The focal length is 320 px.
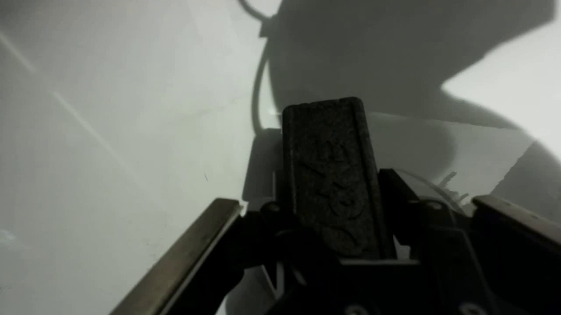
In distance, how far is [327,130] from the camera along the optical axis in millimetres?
168

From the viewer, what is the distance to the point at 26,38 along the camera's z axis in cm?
34.1

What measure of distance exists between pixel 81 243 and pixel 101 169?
0.055 m

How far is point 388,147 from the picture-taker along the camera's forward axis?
0.206m

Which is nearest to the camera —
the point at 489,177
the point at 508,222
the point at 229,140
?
the point at 508,222

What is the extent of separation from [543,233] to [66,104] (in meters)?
0.339

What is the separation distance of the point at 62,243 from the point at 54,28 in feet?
0.821

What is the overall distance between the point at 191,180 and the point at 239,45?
138 mm

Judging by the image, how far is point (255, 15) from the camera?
0.306 m

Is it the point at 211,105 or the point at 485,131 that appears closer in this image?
the point at 485,131

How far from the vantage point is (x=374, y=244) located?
0.443 ft

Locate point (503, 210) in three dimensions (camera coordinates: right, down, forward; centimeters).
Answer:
(8.2, 1.9, 11.8)

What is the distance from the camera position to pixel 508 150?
190mm

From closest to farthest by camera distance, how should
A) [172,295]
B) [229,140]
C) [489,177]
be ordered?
[172,295], [489,177], [229,140]

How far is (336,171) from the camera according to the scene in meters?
0.155

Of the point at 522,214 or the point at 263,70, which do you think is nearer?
the point at 522,214

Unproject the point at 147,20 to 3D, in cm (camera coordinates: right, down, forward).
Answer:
(-13.8, -14.3, 33.4)

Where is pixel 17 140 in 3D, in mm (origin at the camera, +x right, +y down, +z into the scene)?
(-225, -15, 276)

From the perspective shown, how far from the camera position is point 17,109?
296 millimetres

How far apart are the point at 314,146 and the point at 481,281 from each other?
98mm

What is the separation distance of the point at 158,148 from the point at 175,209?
54 millimetres

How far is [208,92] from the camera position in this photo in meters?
0.264

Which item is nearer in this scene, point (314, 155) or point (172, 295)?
point (172, 295)
